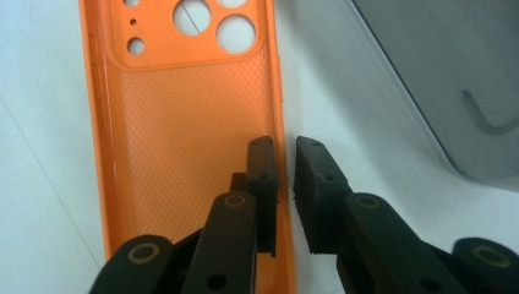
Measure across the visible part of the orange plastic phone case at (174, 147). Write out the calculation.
Actual span: about 6.7 cm
Edge pixels: (95, 153), (283, 139)
Span in the image = sqrt((283 - 95)^2 + (153 - 139)^2) = 189 px
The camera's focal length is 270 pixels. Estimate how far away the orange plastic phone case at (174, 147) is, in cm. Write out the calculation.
Depth = focal length * actual span / span in the image = 270 * 6.7 / 189 = 9.6 cm
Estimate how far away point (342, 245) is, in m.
0.072
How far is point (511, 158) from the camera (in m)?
0.107
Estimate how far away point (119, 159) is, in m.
0.099
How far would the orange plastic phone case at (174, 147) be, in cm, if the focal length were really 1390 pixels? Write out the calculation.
Depth = focal length * actual span / span in the image = 1390 * 6.7 / 189 = 49.3 cm
